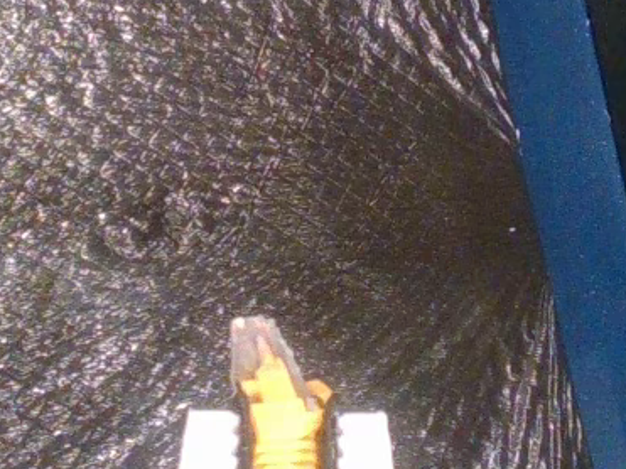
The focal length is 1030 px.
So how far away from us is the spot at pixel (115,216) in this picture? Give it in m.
0.348m, roughly.

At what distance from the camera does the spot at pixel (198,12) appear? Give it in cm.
Depth: 36.7cm.

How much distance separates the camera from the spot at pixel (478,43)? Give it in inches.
Somewhere near 16.3in.

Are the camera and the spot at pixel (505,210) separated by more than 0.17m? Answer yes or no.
Yes.

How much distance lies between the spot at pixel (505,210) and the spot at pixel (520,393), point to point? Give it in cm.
It comes to 7.2cm.

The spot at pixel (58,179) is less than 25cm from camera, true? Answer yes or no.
No.

